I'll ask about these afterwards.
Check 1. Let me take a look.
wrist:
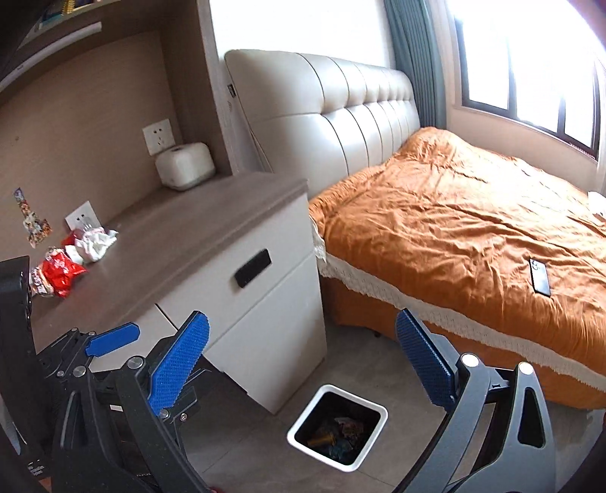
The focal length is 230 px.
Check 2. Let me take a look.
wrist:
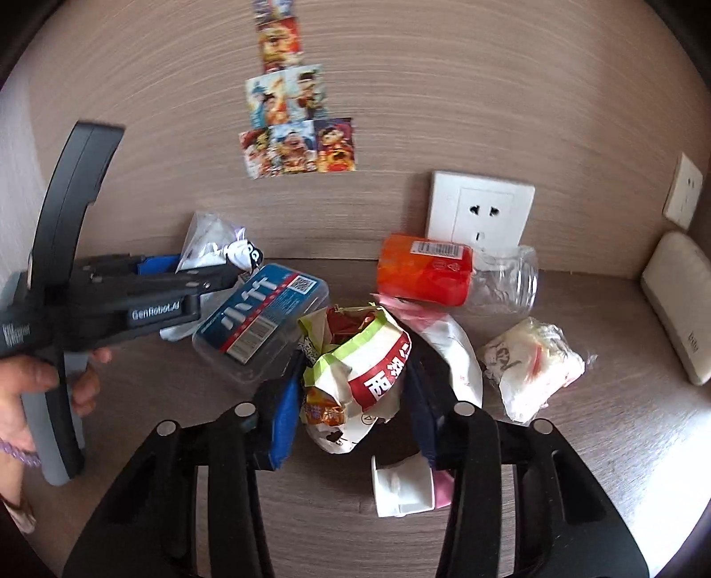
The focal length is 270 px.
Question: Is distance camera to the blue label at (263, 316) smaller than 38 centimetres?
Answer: Yes.

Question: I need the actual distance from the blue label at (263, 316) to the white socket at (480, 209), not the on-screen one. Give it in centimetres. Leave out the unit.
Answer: 17.0

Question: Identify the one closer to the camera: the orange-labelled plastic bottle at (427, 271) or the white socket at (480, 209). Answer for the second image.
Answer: orange-labelled plastic bottle

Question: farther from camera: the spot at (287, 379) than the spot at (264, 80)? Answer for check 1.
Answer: Yes.

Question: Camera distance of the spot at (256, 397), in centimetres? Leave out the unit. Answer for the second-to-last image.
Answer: 53.5

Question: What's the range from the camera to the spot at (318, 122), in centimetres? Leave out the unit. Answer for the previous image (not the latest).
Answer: 72.8

